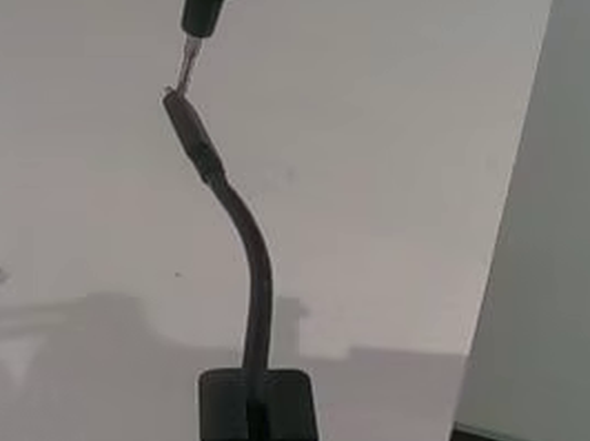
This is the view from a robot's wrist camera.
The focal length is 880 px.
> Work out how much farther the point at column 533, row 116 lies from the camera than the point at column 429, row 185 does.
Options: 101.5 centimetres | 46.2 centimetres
46.2 centimetres
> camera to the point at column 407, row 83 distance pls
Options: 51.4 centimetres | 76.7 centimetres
51.4 centimetres
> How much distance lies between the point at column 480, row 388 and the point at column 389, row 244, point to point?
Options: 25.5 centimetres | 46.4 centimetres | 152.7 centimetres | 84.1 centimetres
84.1 centimetres
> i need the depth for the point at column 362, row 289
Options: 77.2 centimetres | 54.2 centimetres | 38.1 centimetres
38.1 centimetres
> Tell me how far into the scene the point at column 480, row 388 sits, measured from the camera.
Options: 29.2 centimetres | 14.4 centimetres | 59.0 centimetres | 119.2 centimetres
119.2 centimetres
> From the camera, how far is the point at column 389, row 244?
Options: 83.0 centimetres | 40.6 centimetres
40.6 centimetres
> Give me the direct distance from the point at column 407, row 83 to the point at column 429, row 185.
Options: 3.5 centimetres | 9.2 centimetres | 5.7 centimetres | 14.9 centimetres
9.2 centimetres
